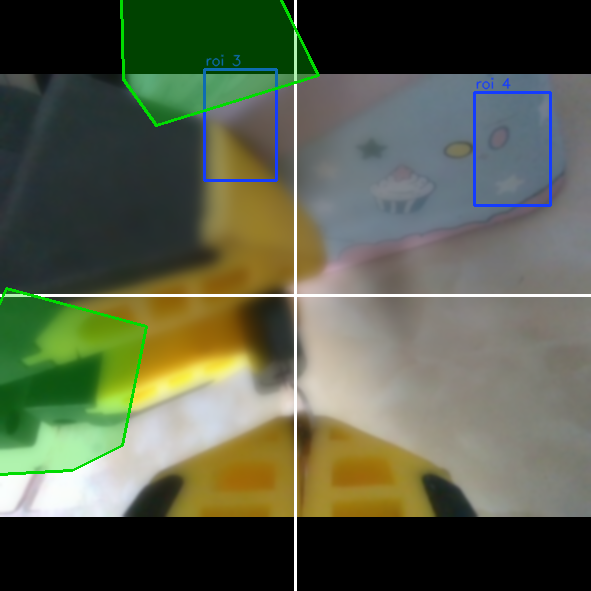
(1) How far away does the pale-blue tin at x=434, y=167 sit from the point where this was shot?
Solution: 3.5 in
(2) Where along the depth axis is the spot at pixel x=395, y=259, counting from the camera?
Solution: 5.1 in
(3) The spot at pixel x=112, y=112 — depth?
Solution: 2.8 in
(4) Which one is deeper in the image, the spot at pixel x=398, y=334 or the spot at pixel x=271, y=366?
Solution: the spot at pixel x=398, y=334
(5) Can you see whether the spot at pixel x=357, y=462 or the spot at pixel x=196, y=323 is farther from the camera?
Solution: the spot at pixel x=196, y=323
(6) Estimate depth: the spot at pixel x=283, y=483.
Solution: 2.4 in
